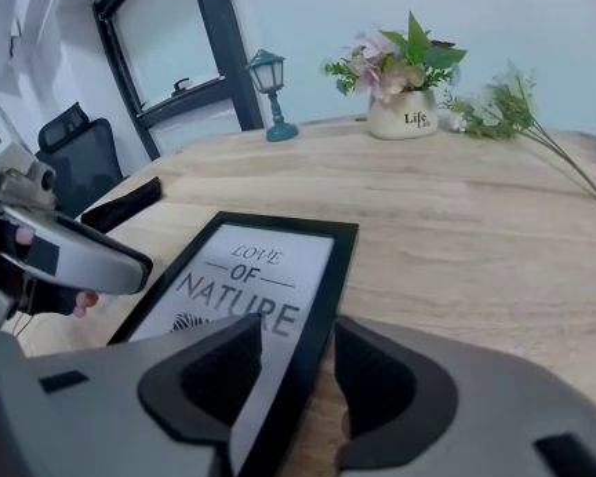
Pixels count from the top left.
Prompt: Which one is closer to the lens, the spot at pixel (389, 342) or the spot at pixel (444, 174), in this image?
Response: The spot at pixel (389, 342).

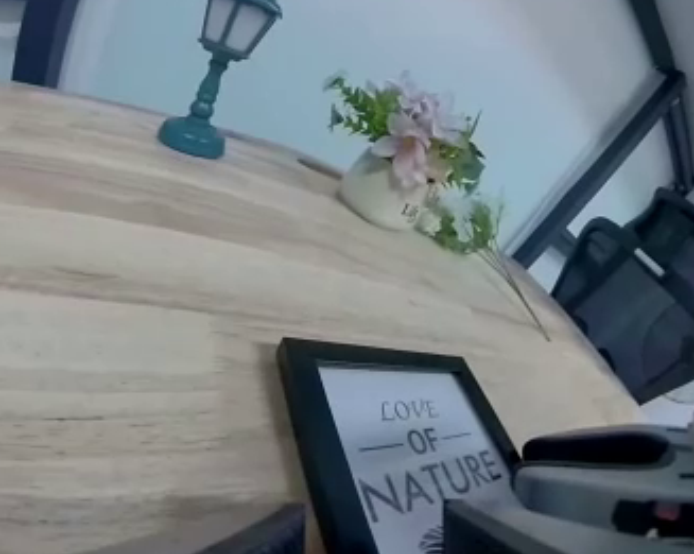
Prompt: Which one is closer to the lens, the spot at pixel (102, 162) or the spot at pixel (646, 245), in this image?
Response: The spot at pixel (102, 162).

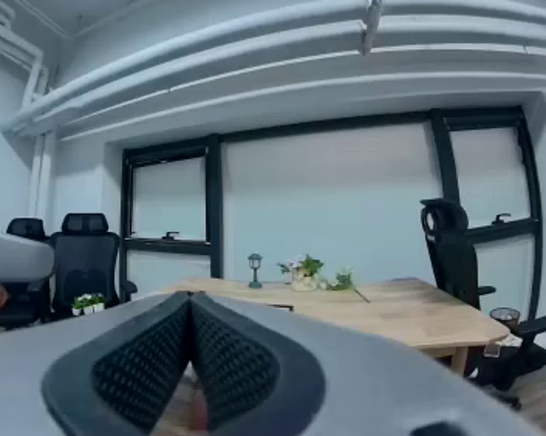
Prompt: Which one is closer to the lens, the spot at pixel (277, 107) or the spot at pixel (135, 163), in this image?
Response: The spot at pixel (277, 107).

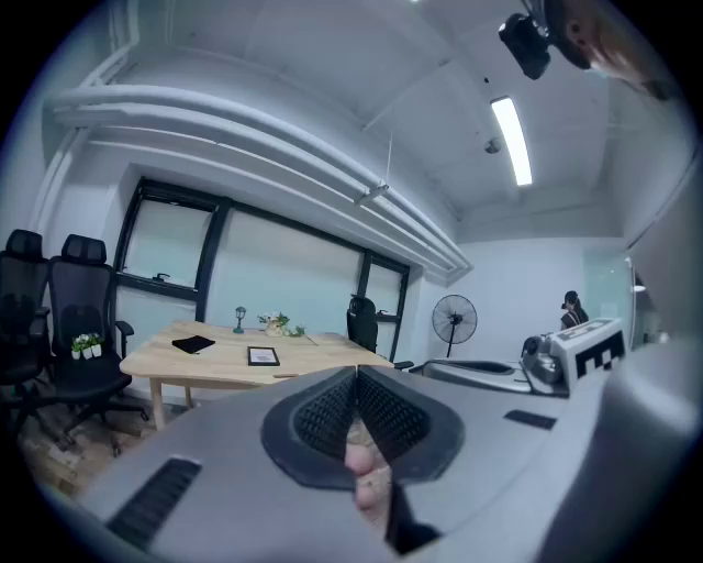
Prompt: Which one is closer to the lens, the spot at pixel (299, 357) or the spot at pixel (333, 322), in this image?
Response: The spot at pixel (299, 357).

